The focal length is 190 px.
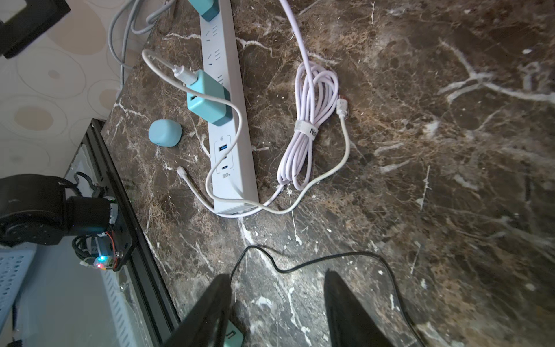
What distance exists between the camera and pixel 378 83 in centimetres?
19.2

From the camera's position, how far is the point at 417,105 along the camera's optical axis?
172 millimetres

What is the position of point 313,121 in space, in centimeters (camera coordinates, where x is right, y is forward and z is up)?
(3.6, 19.0, 4.7)

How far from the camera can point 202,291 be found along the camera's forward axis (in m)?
0.252

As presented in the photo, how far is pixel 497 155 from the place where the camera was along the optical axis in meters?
0.143

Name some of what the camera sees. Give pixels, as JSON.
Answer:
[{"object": "bundled white cable", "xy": [309, 126]}, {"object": "thin black cable", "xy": [313, 261]}]

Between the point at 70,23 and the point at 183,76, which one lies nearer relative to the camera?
the point at 183,76

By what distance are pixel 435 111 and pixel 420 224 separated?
0.295 ft

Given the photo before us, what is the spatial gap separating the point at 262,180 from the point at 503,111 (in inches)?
8.45

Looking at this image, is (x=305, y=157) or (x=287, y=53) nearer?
(x=305, y=157)

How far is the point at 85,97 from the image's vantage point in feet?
1.636

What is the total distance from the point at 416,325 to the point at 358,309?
12.5 centimetres

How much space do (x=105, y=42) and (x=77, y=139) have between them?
25.5cm

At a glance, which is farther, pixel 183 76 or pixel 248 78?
pixel 248 78

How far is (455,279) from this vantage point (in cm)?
14.2

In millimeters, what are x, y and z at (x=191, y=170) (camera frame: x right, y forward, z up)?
(-132, 302, 3)

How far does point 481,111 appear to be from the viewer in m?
0.151

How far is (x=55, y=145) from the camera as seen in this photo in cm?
51.0
